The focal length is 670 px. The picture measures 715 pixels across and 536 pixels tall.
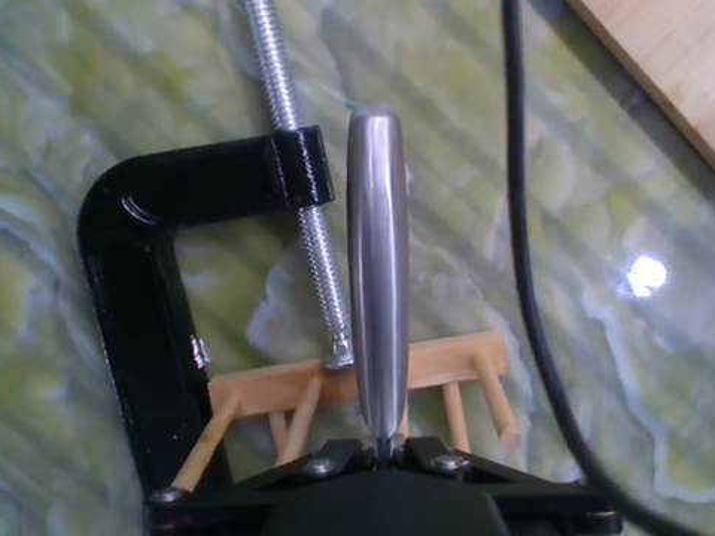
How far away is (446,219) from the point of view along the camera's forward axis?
13.55 inches

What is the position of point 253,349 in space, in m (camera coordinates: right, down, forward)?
(-0.055, 0.044, 0.365)

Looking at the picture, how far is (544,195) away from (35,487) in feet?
1.06

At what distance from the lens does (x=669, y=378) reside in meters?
0.35

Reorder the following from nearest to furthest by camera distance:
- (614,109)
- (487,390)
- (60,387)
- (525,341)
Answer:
(487,390), (614,109), (525,341), (60,387)

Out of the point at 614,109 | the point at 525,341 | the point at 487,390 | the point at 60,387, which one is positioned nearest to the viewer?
the point at 487,390

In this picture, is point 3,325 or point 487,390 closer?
point 487,390

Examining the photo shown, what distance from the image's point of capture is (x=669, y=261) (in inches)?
13.36

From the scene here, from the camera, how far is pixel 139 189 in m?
0.34

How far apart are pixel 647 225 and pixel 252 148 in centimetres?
20.1

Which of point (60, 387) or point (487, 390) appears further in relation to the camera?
point (60, 387)

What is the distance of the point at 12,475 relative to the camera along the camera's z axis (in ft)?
1.28

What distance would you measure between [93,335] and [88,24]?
0.522ft

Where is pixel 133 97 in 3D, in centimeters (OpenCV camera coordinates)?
(-11.2, -8.5, 34.4)

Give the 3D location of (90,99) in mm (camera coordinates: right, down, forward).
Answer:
(-133, -85, 345)

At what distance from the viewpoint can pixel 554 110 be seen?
0.33 metres

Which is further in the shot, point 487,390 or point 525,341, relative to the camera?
point 525,341

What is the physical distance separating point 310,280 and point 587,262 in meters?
0.14

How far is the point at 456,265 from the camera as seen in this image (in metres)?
0.35

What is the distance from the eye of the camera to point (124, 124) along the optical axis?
0.35 m

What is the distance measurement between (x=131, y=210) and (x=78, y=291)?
6.1 cm

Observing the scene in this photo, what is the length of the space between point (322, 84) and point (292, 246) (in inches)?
3.29

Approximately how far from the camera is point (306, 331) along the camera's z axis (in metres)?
0.36
